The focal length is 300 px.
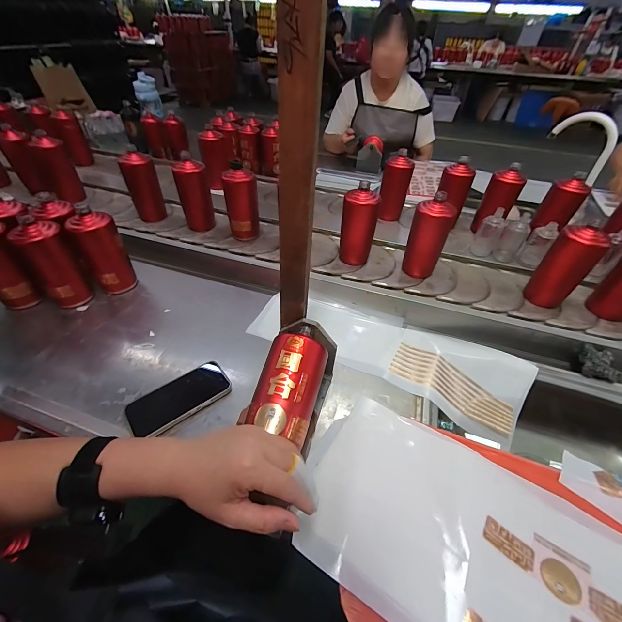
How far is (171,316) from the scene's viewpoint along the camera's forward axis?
64.0 cm

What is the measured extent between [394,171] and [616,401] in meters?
0.713

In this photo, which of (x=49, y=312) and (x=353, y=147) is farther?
(x=353, y=147)

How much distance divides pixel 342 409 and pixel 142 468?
0.991 feet

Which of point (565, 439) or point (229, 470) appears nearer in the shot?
point (229, 470)

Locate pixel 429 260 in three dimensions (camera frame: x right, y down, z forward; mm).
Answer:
(279, -119, 706)

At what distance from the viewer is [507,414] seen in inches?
20.90

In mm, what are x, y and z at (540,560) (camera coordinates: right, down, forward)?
(272, 295, 355)

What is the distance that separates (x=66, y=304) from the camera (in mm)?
626

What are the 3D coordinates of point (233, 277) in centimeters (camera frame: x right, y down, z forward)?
(-19.9, -8.7, 77.4)

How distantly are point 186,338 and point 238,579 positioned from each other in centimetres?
39.1

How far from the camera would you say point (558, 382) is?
0.576 metres

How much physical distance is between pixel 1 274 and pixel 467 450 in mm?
879

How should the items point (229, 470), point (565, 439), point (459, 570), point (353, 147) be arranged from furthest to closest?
1. point (353, 147)
2. point (565, 439)
3. point (459, 570)
4. point (229, 470)

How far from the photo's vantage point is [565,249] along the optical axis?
2.008 ft

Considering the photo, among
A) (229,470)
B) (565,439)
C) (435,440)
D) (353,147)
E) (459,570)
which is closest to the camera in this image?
(229,470)

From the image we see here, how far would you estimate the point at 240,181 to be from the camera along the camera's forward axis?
738mm

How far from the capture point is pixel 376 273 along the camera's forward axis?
725 millimetres

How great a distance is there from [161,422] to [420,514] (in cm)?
38.7

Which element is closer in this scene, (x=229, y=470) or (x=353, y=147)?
(x=229, y=470)

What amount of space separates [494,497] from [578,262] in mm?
502

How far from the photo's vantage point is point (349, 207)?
0.677m

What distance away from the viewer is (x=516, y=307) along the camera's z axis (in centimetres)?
66.1
